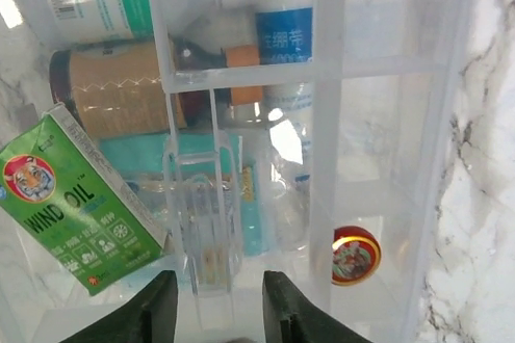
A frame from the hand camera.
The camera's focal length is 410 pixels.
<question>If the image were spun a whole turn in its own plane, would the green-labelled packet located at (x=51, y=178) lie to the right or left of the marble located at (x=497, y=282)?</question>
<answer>left</answer>
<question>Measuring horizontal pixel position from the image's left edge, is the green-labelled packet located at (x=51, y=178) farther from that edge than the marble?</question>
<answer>no</answer>
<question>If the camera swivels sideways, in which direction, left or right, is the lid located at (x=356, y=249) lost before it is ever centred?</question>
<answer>left</answer>
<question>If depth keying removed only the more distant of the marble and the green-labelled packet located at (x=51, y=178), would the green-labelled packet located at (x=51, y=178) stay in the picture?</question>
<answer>yes</answer>
